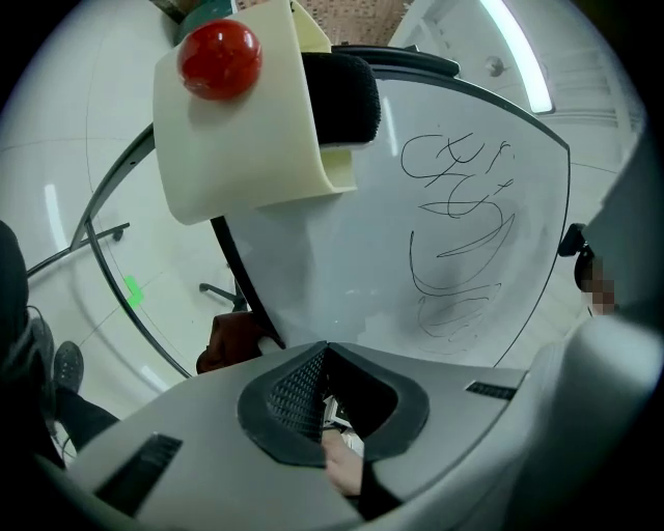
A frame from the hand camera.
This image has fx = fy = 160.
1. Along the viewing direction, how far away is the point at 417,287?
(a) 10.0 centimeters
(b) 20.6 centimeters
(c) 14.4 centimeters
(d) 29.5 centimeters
(b)
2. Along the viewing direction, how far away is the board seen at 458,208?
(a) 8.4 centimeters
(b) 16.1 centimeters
(b)
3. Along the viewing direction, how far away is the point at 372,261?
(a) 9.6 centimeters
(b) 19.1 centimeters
(b)
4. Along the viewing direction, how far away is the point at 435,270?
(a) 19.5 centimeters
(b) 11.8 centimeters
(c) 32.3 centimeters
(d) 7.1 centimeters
(a)
